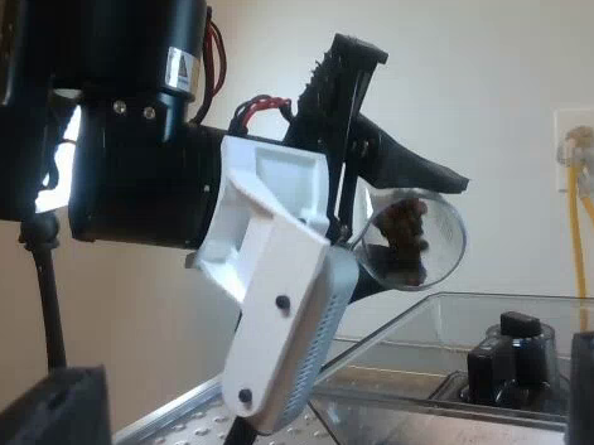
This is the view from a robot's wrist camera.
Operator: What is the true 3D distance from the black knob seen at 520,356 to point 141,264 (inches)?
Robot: Approx. 49.6 inches
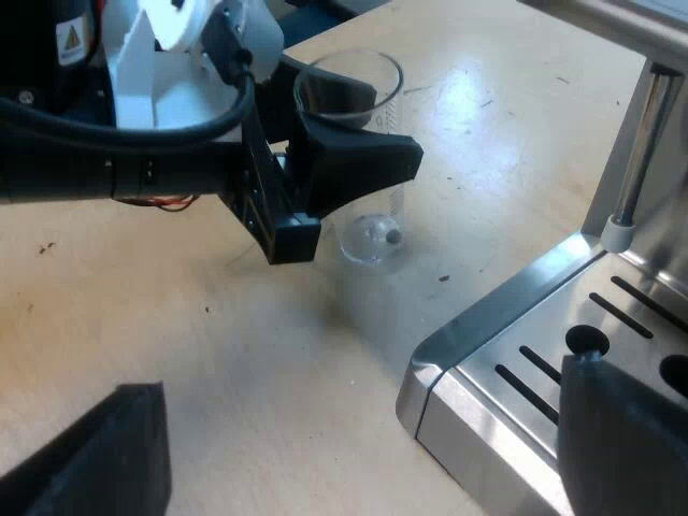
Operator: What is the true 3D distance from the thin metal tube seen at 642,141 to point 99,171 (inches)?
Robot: Approx. 8.6 inches
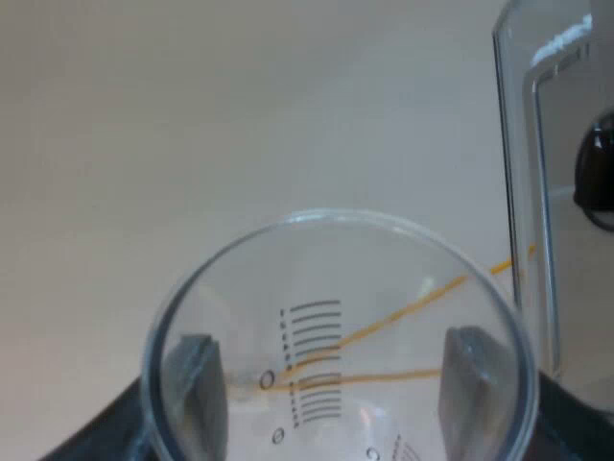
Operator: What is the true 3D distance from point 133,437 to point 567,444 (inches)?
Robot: Approx. 2.2 inches
